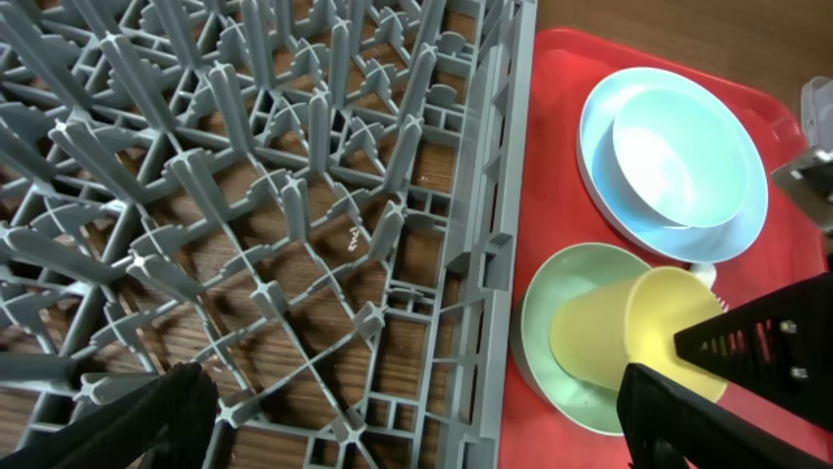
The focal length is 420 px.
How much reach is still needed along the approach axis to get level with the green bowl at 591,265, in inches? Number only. 7.5
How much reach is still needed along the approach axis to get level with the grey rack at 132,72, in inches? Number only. 6.7
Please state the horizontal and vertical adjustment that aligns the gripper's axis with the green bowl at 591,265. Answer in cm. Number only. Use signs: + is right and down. 12.4, 7.9
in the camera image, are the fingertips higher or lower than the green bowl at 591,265 lower
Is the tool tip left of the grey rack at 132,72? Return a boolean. false
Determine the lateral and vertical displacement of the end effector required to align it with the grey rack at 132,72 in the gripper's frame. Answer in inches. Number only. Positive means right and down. -6.0, -2.1
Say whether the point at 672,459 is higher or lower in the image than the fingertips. lower
